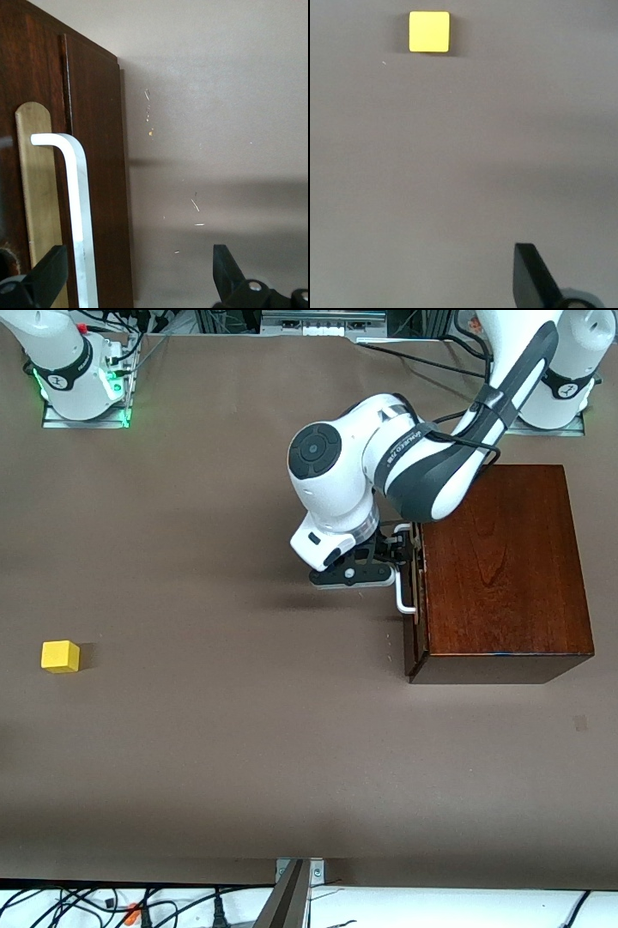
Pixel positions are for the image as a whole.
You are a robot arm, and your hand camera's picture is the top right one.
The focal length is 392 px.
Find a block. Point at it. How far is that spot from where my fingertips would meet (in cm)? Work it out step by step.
Where the fingertips would meet: pixel (403, 252), depth: about 16.4 cm
Block: pixel (428, 31), depth: about 48.8 cm
Forward = object depth - fingertip depth = 48.8 - 16.4 = 32.4 cm
Right of the fingertips: about 1.1 cm
Down from the fingertips: about -15.8 cm
Distance = sqrt(forward^2 + right^2 + down^2) = sqrt(32.4^2 + 1.1^2 + (-15.8)^2) = 36.1 cm
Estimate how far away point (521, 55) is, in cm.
53.5
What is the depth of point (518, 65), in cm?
53.9
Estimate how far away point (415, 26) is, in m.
0.487
